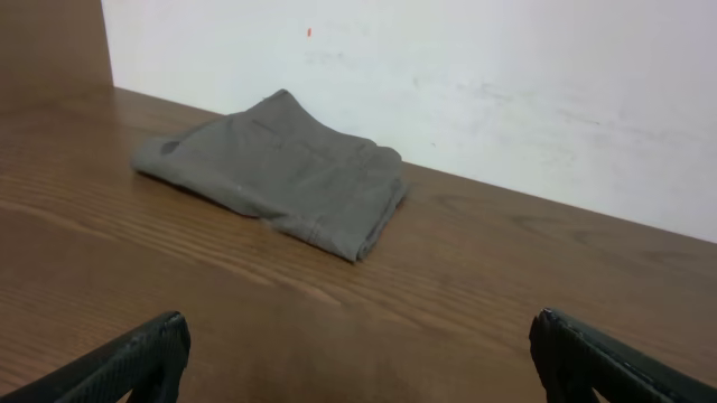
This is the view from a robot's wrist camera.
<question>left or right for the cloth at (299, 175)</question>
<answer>Pretty sure it's left.</answer>
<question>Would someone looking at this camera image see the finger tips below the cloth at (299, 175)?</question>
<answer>Yes.</answer>
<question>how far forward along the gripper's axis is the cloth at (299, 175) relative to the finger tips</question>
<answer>344 millimeters ahead.</answer>
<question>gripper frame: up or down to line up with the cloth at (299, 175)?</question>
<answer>Move the gripper down.</answer>
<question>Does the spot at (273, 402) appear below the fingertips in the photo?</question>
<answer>Yes.</answer>
